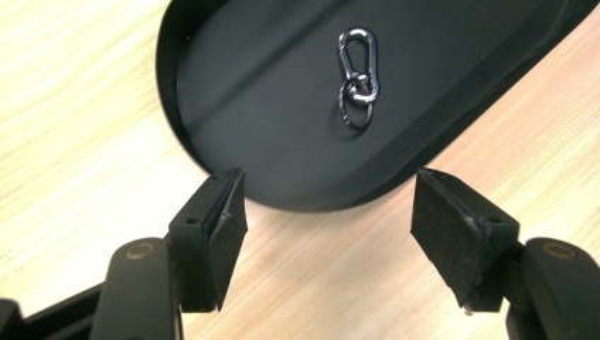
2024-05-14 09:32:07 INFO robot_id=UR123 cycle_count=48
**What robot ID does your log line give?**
UR123

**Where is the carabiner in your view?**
In the black tray

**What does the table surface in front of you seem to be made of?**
Light-coloured wood

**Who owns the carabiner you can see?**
I can't tell from the photo who owns it.

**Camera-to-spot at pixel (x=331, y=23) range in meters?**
approx. 0.190 m

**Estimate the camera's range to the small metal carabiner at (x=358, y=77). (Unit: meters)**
approx. 0.186 m

